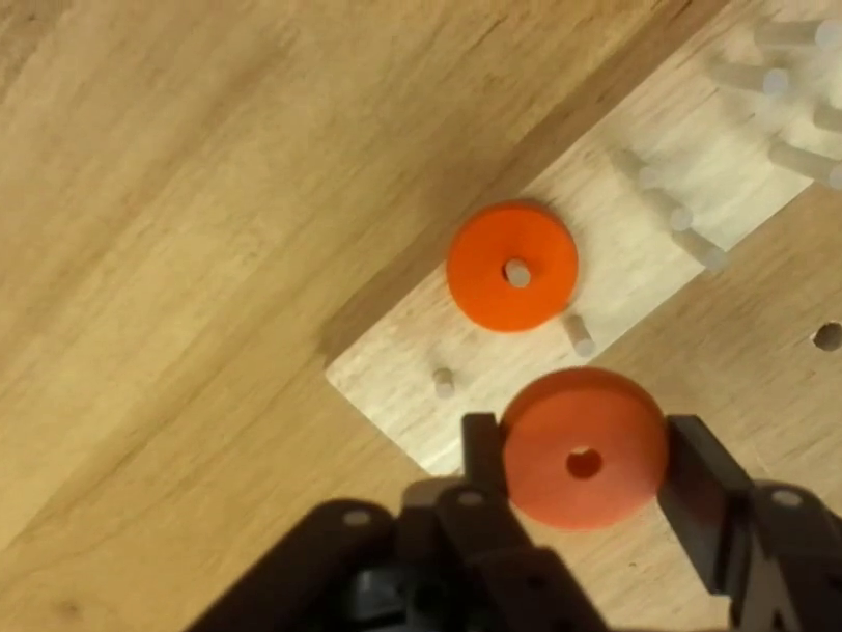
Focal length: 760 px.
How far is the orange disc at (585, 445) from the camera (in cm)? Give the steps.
Physical size: about 3.5 cm
Endpoints: (581, 367), (590, 529)
Apparent size = sqrt((590 - 581)^2 + (529 - 367)^2) = 162 px
Distance = focal length * physical size / apparent size = 760 * 3.5 / 162 = 16.4 cm
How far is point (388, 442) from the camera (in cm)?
25.7
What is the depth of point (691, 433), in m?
0.154
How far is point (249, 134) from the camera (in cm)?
21.8
